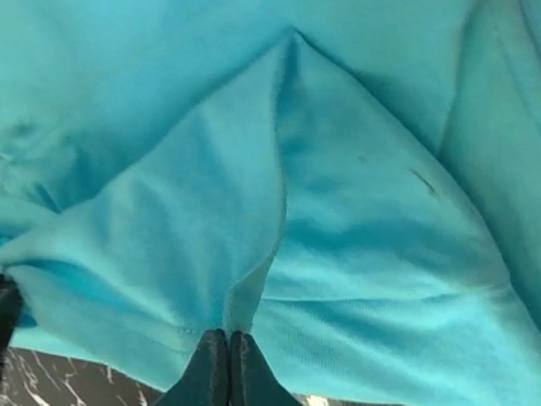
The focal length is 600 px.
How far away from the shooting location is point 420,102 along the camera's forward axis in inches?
6.22

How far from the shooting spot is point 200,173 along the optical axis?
0.184 metres

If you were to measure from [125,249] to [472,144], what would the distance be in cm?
10.8

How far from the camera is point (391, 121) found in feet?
0.526

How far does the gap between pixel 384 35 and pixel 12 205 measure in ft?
0.691

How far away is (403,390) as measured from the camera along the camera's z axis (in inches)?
7.42

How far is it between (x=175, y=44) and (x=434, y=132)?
82mm

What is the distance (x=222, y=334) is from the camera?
142mm

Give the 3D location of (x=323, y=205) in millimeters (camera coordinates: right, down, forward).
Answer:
(16, 1, 181)

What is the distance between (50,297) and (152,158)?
0.241 feet

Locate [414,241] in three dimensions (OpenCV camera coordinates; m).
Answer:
(0.040, 0.011, 0.166)

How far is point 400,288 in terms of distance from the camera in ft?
0.562

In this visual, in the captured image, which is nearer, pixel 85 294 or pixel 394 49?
pixel 394 49

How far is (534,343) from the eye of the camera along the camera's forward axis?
0.517 ft

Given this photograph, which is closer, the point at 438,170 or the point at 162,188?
the point at 438,170

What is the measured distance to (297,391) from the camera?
222 mm

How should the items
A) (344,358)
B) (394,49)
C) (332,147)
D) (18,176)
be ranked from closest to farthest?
(394,49) < (332,147) < (344,358) < (18,176)

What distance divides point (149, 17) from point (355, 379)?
13.4cm

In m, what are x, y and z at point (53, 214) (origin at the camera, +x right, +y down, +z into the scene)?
(-0.093, 0.005, 0.252)

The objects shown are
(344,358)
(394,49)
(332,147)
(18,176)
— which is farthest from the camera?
(18,176)

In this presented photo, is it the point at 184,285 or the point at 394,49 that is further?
the point at 184,285

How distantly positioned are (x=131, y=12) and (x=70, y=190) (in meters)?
0.085

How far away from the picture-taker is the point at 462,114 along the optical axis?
0.515ft
